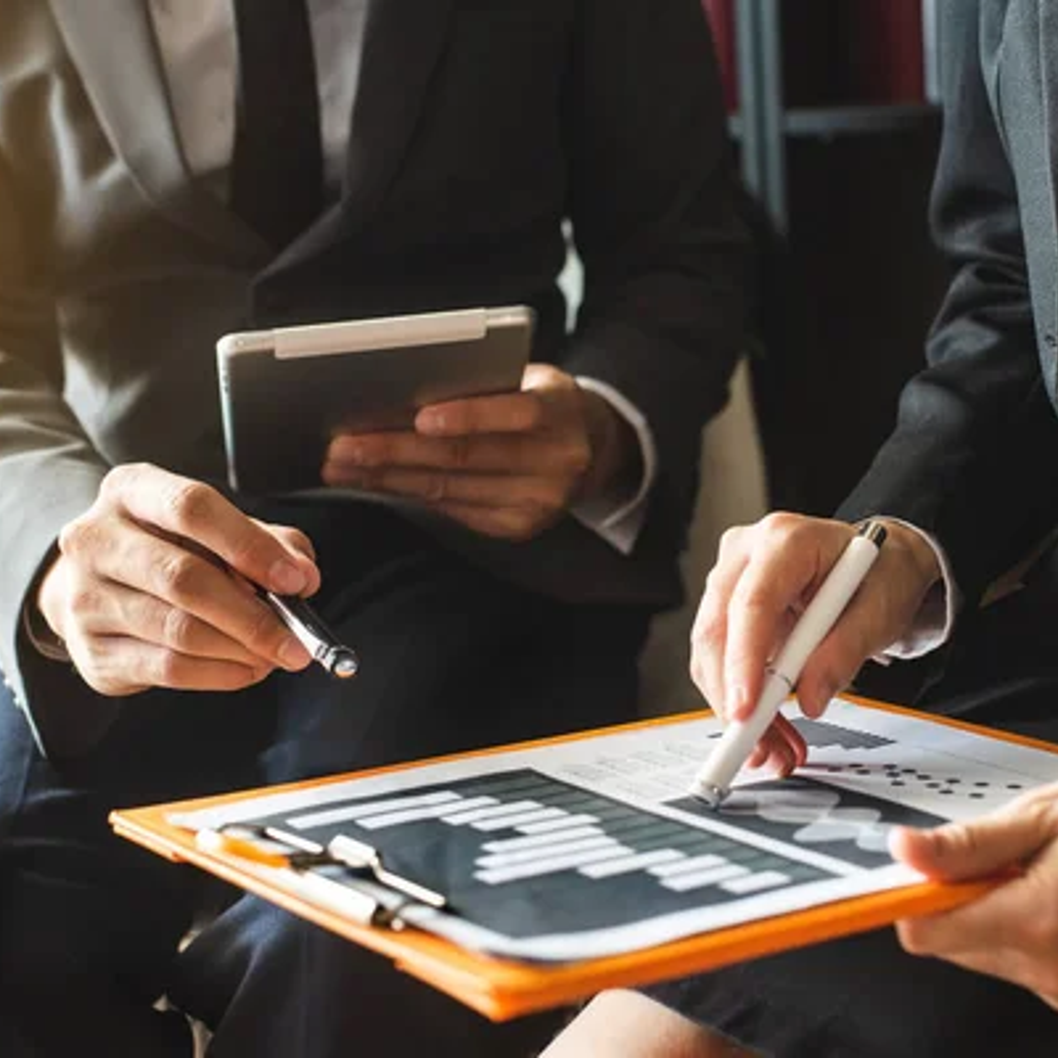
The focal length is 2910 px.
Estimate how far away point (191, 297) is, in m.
1.47
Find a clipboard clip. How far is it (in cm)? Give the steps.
Pixel: (329, 858)
Endpoints: (199, 831), (448, 908)
Apparent span = sqrt((448 - 199)^2 + (908 - 831)^2) = 261 px
Actual span ≈ 8.5 cm
Depth = focal length * actual span / apparent span = 2910 * 8.5 / 261 = 94.8 cm
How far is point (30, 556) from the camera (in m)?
1.27
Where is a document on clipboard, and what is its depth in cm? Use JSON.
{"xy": [614, 850], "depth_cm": 96.1}
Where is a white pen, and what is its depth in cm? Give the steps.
Pixel: (789, 665)
Endpoints: (702, 800), (879, 525)
Apparent span = sqrt((879 - 702)^2 + (800 - 525)^2) = 327 px
Actual span ≈ 11.9 cm
Depth = focal length * actual span / apparent span = 2910 * 11.9 / 327 = 105.9 cm
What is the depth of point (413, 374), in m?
1.30
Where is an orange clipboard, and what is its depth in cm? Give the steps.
Pixel: (585, 974)
Endpoints: (117, 831), (990, 887)
Apparent span = sqrt((990 - 117)^2 + (887 - 831)^2) = 875 px
Actual span ≈ 26.3 cm
Depth = focal length * actual span / apparent span = 2910 * 26.3 / 875 = 87.5 cm
